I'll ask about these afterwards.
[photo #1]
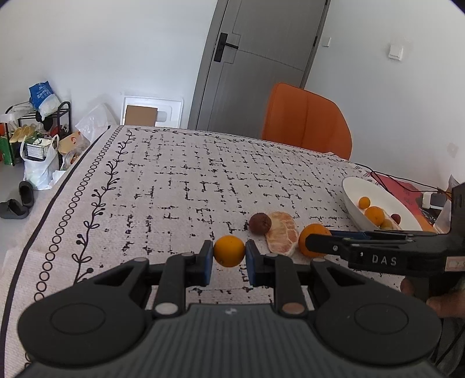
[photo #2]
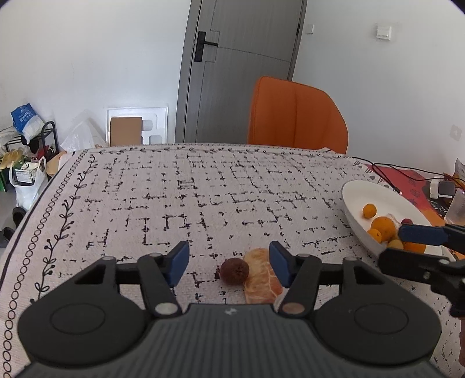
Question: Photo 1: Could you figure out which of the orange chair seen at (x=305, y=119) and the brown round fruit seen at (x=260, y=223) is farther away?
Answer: The orange chair

